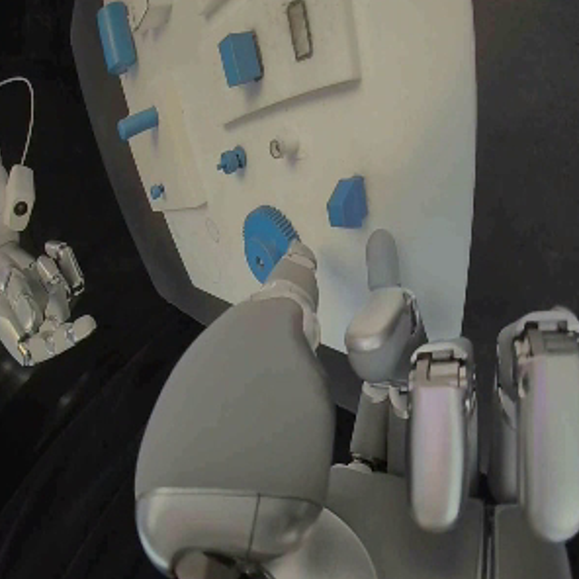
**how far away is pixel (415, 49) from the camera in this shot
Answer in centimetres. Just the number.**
8.8

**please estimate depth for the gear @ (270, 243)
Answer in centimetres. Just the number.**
19.2

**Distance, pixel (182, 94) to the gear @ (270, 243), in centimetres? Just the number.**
14.0

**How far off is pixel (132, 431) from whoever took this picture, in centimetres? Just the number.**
68.1

